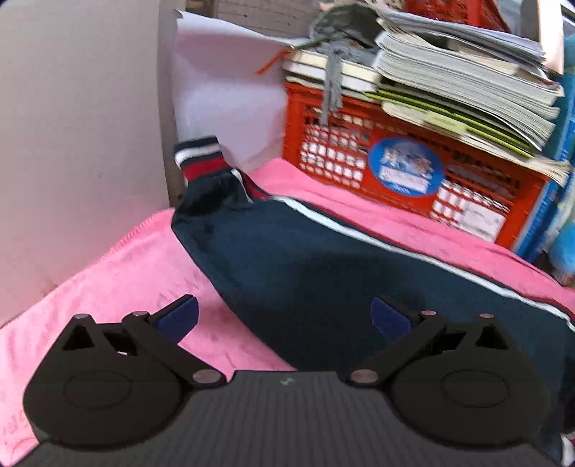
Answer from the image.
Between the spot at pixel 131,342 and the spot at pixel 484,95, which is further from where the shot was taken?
Looking at the spot at pixel 484,95 and the spot at pixel 131,342, the one further back is the spot at pixel 484,95.

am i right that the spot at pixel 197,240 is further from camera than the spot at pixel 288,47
No

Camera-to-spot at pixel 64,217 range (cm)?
In camera coordinates, the spot at pixel 64,217 has a depth of 16.9 cm.

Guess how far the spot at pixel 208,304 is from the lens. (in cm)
The spot at pixel 208,304 appears at a camera distance of 19.1 cm.

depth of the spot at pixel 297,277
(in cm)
The estimated depth of the spot at pixel 297,277 from the camera is 20.8 cm.

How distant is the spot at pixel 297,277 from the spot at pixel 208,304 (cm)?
The distance of the spot at pixel 208,304 from the spot at pixel 297,277 is about 7.1 cm.

